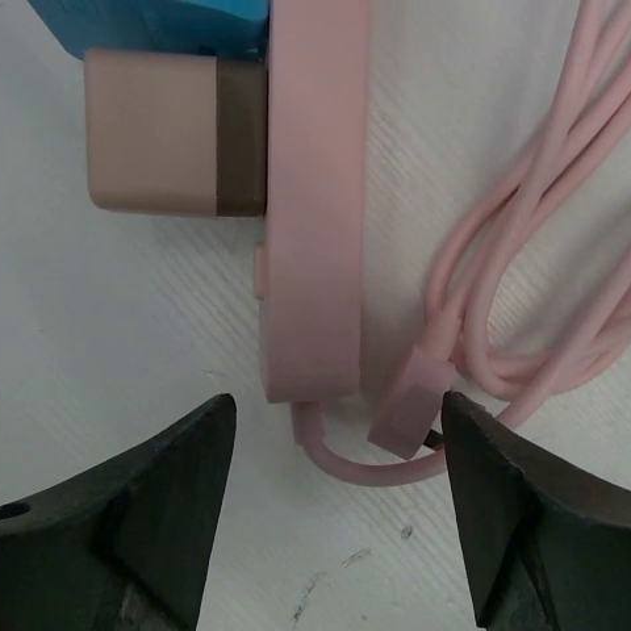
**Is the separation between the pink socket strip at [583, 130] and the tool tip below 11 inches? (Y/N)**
Y.

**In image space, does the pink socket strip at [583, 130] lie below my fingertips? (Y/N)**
N.

